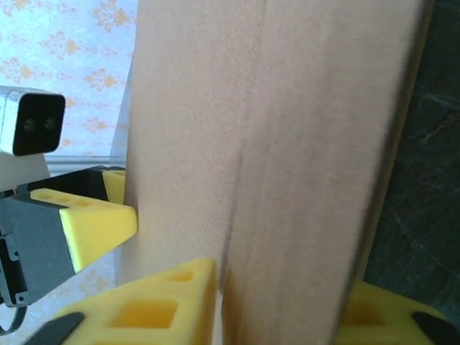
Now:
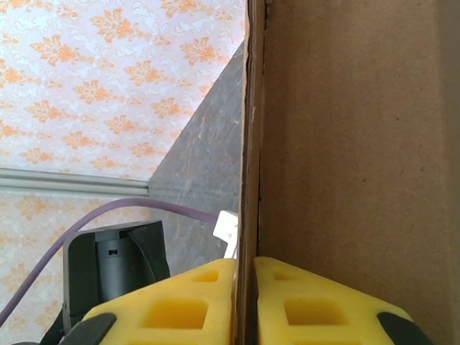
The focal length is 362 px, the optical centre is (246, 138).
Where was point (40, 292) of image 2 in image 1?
hidden
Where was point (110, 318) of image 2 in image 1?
on the gripper
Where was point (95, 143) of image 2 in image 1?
hidden
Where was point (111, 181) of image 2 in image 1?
[74, 159]
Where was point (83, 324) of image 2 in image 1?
on the gripper
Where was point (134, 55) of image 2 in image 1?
[43, 28]
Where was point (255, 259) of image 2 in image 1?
on the gripper
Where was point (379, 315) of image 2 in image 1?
on the gripper
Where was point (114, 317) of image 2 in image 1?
on the gripper
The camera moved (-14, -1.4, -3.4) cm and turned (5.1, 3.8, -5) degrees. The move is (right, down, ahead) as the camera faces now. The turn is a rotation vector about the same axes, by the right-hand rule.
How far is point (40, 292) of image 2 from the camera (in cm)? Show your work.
Same point in image 1: hidden, so can't triangulate
Depth ≈ 64.5 cm
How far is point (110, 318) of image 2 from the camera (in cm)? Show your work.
Same point in image 1: it moves with the camera, so can't triangulate
Depth ≈ 6.2 cm
